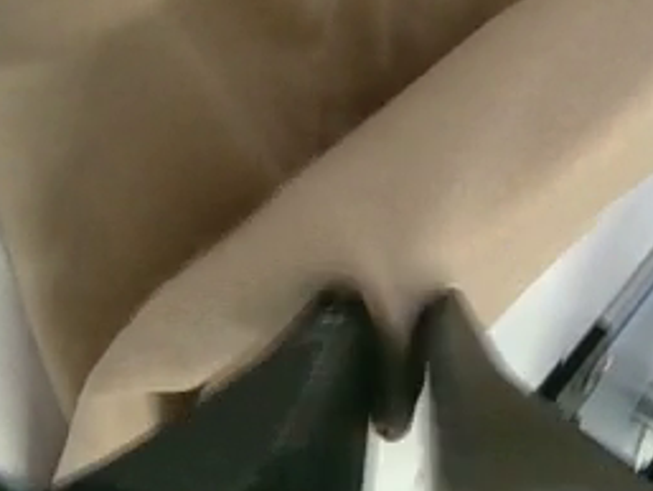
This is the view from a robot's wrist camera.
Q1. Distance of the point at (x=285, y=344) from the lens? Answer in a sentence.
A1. The depth of the point at (x=285, y=344) is 4.5 in.

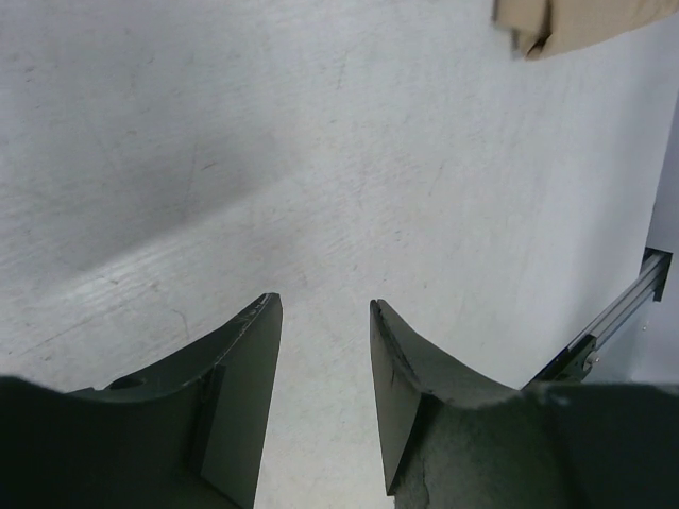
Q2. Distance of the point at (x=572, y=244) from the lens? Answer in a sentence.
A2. The depth of the point at (x=572, y=244) is 16.7 in.

